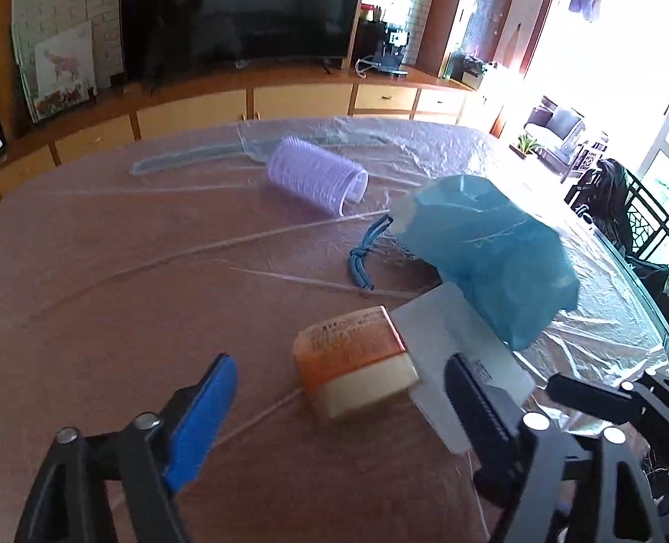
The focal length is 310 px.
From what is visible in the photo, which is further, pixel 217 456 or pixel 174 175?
pixel 174 175

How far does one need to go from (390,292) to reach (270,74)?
161.7 centimetres

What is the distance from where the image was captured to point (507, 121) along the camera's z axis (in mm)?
2044

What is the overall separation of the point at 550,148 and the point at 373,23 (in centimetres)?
190.7

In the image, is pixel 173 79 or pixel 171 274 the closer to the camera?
pixel 171 274

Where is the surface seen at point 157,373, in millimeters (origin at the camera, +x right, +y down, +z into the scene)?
(-88, 50, 130)

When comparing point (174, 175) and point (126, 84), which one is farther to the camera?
point (126, 84)

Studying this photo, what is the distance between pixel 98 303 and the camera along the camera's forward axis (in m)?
0.15

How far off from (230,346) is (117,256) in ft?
0.35

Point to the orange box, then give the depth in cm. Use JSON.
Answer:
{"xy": [354, 363], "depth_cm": 10.4}

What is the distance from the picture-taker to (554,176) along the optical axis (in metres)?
2.13

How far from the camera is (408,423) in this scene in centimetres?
13.2

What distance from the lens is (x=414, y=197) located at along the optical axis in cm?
18.6

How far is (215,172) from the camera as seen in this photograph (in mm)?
238

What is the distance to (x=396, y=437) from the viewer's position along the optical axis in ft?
0.42

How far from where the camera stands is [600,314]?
0.660 feet

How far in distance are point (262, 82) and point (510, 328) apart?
1537 mm

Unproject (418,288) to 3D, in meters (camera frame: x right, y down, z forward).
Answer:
(0.052, 0.010, 0.188)
